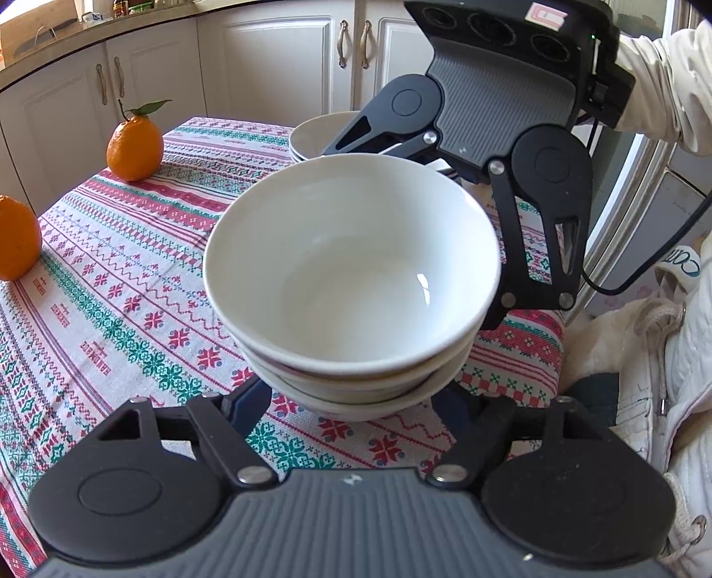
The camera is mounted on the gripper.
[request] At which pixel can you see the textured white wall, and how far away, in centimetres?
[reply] I'd need a view that shows the textured white wall, and this one doesn't.
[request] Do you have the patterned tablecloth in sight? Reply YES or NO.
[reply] YES
